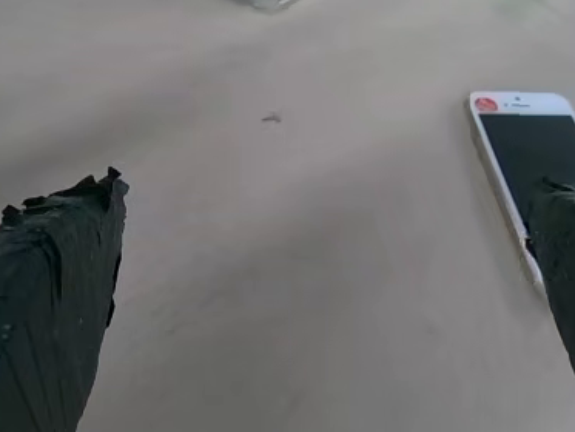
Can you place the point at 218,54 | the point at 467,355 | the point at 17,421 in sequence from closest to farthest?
the point at 17,421, the point at 467,355, the point at 218,54

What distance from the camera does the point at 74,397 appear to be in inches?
3.15

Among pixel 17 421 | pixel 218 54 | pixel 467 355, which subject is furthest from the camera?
pixel 218 54

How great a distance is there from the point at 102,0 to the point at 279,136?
0.130 m

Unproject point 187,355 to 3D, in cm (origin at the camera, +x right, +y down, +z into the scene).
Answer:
(-3.5, 4.8, 21.3)

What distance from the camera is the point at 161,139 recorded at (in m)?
0.266

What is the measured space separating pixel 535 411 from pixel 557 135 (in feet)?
0.466

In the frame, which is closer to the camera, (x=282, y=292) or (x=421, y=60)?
(x=282, y=292)

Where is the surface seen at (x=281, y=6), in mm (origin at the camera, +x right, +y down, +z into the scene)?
(-3, -116, 330)

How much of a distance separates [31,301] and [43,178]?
19.8 centimetres

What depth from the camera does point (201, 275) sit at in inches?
9.11

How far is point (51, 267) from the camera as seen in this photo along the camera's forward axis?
0.071m

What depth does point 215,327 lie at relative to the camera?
22.0 centimetres

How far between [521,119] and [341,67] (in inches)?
3.64

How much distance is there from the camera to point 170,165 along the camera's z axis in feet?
0.850

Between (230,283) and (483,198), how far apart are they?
0.119 metres

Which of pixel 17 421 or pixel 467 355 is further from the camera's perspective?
pixel 467 355

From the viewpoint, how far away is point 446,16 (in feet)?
1.140

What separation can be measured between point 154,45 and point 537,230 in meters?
0.242

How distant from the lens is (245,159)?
265 millimetres

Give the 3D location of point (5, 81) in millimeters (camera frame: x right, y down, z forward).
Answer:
(-133, -63, 276)

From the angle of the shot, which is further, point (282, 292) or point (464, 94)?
point (464, 94)

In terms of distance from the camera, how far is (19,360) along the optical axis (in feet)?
0.207
